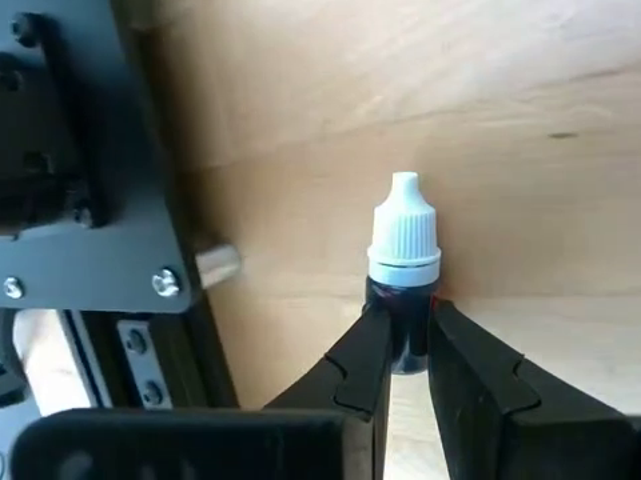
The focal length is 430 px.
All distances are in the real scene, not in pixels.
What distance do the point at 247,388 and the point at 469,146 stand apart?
0.406 feet

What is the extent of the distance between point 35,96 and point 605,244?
0.487 ft

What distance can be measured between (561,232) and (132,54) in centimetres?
12.1

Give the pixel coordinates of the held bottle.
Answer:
(405,240)

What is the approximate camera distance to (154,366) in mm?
153

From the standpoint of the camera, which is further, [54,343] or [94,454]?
[54,343]

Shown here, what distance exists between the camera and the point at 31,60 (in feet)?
0.441

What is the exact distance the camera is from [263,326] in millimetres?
155

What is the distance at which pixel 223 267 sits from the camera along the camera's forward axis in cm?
14.9

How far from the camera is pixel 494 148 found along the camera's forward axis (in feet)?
0.313

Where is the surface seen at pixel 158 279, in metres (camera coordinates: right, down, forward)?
(-0.050, 0.012, 0.138)

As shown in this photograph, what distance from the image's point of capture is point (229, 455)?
0.036m

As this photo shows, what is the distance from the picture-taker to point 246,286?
154 millimetres

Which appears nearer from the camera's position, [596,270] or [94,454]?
[94,454]

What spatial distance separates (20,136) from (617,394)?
0.162m

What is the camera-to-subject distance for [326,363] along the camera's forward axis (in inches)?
2.76

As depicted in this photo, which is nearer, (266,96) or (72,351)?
(266,96)

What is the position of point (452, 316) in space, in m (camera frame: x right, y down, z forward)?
(0.027, 0.016, 0.087)
